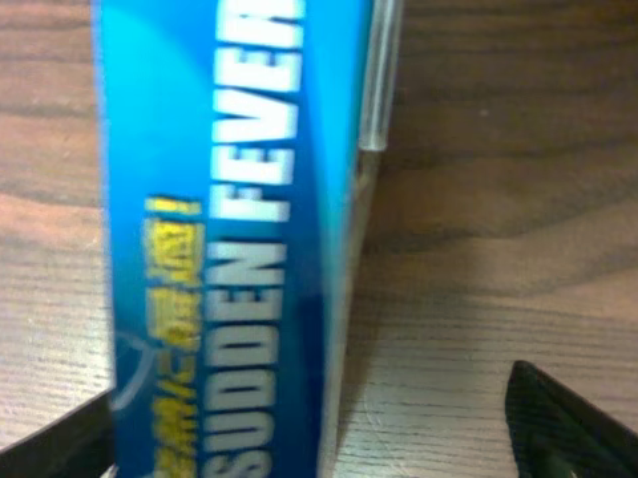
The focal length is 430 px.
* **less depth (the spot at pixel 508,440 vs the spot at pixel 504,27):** the spot at pixel 504,27
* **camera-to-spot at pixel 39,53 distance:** 15 centimetres
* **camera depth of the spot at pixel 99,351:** 17 centimetres
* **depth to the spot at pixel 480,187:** 13 centimetres
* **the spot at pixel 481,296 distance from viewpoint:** 14 centimetres
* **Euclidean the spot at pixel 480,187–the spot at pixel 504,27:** 5 centimetres
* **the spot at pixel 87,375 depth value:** 17 centimetres
